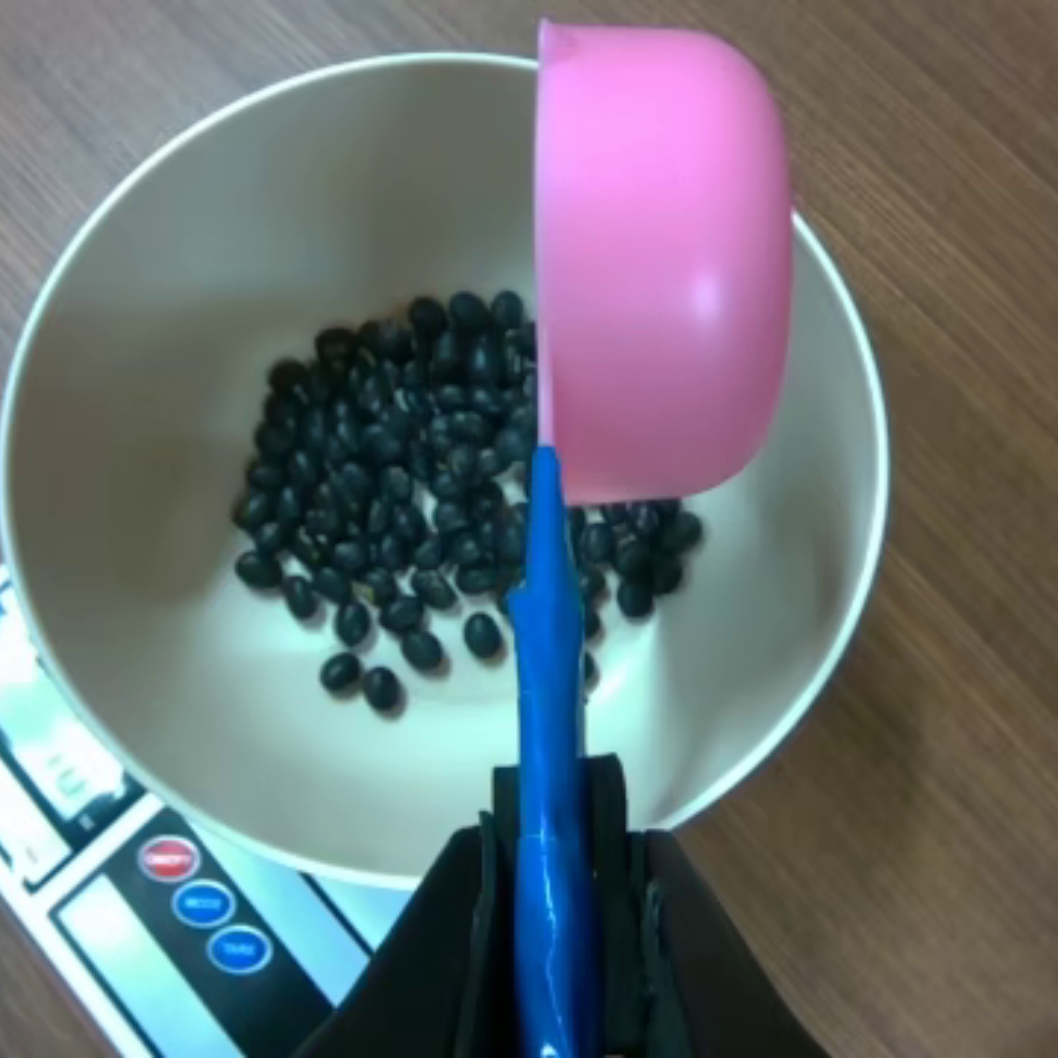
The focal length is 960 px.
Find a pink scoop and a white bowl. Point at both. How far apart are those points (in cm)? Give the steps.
Pink scoop: at (659, 148), depth ~ 12.2 cm
White bowl: at (333, 201), depth ~ 22.3 cm
Difference across the image ~ 7.2 cm
Depth difference = 22.3 - 12.2 = 10.1 cm
Distance = sqrt(difference across the image**2 + depth difference**2) = sqrt(7.2**2 + 10.1**2) = 12.4 cm
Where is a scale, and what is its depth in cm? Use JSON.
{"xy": [210, 944], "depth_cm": 23.1}
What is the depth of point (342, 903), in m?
0.23
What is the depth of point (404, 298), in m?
0.25
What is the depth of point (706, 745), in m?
0.19
